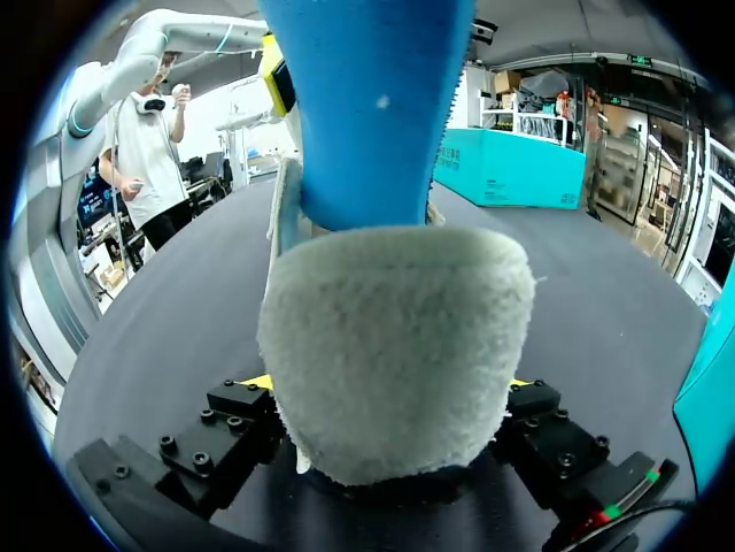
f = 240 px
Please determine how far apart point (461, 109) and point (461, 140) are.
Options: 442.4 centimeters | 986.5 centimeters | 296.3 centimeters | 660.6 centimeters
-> 442.4 centimeters
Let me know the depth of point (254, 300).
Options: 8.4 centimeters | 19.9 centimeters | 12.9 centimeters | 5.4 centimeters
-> 19.9 centimeters
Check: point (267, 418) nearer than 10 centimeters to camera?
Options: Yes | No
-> Yes
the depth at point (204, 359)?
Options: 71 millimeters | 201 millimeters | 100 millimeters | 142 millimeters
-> 142 millimeters
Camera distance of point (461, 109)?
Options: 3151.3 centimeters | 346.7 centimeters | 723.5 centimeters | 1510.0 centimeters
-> 346.7 centimeters
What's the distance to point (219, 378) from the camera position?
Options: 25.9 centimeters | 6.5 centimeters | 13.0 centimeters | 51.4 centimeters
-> 13.0 centimeters
